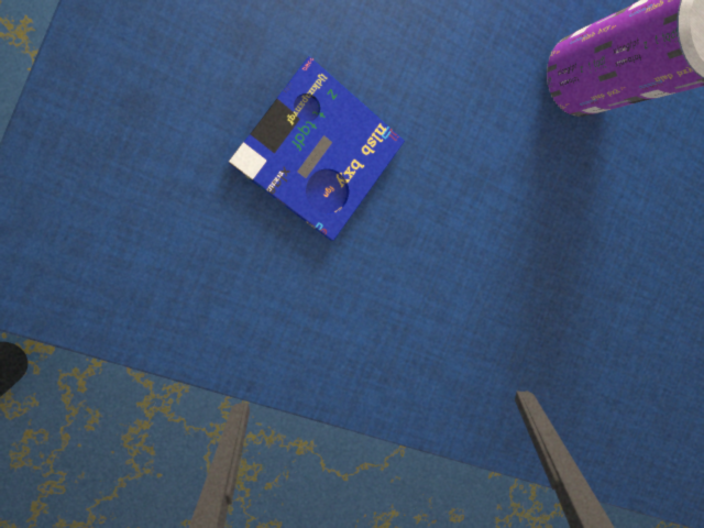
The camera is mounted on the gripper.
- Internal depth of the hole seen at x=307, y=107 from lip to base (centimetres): 0.5
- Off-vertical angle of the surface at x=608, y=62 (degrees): 0
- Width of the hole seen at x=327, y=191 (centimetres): 3.1
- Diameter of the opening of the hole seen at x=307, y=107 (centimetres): 1.9
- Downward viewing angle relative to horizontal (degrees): 72
